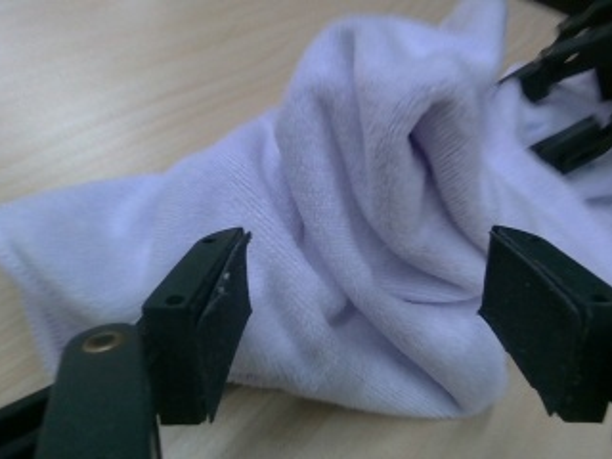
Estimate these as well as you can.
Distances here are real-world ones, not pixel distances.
Measured point to point, pixel column 354, row 347 and pixel column 387, row 261 are 34 mm apart.
From the lens, pixel column 536, row 440 is about 145 mm away.
Relative to the camera, pixel column 354, row 347 sits at a depth of 150 mm.
The scene depth at pixel column 291, row 54 is 297 mm.
